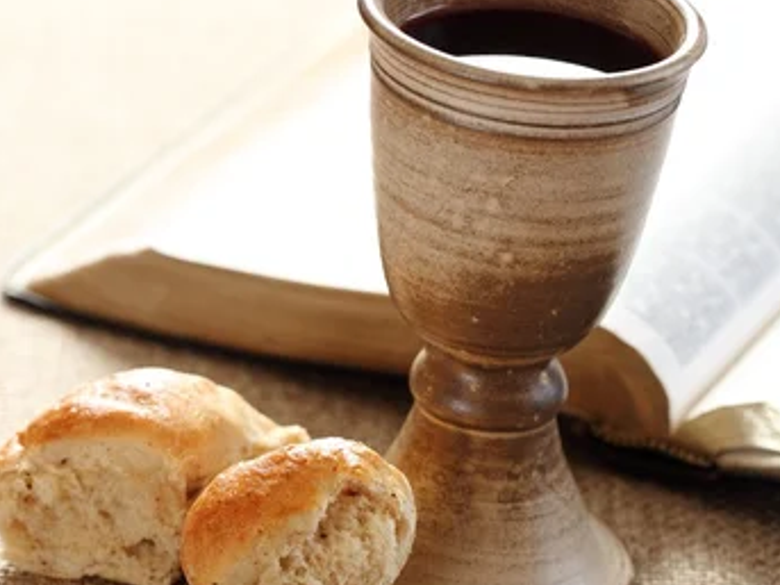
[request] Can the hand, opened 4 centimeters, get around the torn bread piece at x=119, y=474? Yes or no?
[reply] No.
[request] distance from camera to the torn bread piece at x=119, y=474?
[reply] 68.2 centimeters.
